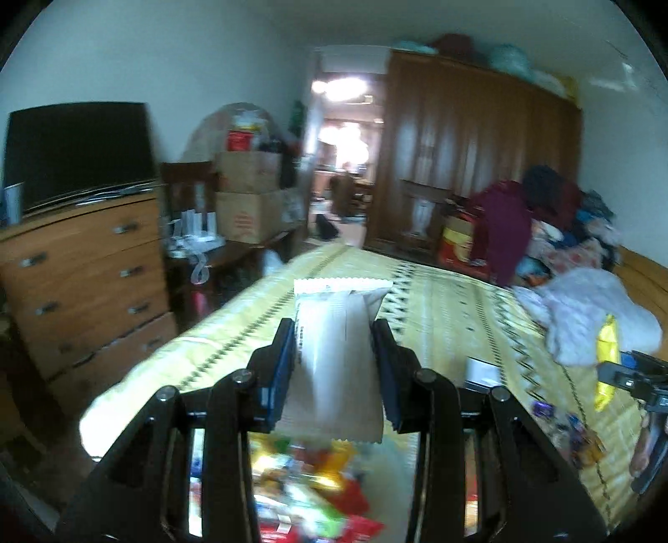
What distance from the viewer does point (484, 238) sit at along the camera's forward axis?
1.478m

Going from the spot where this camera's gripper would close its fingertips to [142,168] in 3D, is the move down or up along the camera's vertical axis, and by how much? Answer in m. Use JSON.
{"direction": "up", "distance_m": 0.483}

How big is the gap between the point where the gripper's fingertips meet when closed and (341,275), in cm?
88.4

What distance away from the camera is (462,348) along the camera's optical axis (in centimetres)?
65.4

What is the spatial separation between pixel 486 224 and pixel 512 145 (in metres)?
0.808

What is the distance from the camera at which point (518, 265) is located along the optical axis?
1.371 metres

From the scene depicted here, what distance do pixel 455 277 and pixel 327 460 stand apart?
1.154 meters

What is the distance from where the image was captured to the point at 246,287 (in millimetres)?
1487

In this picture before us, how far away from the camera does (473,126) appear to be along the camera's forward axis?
158.9cm

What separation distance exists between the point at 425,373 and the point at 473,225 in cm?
174.7

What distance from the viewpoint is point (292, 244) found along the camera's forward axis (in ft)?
7.072

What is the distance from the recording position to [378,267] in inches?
45.31

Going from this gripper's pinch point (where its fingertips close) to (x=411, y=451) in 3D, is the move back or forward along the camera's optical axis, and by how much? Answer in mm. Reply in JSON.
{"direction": "forward", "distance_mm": 213}

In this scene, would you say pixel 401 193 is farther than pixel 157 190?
Yes

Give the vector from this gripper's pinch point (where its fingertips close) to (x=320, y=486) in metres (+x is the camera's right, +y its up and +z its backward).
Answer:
(-0.011, -0.223, -0.089)

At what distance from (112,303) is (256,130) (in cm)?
136.7

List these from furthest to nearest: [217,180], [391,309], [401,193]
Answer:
[401,193] > [217,180] > [391,309]

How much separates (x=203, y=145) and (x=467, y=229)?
1811mm

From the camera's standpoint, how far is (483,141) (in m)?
1.595

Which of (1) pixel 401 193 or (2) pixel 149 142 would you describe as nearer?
(2) pixel 149 142

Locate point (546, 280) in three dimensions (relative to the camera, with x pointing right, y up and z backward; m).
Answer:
(1.368, -0.085, -1.198)

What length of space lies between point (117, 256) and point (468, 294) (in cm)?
143.5

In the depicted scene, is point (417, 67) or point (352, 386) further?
point (417, 67)

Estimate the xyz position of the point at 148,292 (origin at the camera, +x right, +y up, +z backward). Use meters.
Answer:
(-0.771, -0.106, -0.889)

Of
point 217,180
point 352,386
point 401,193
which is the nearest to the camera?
point 352,386

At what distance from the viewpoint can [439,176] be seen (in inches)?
72.30

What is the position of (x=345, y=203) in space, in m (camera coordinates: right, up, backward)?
(0.254, 1.072, -4.258)
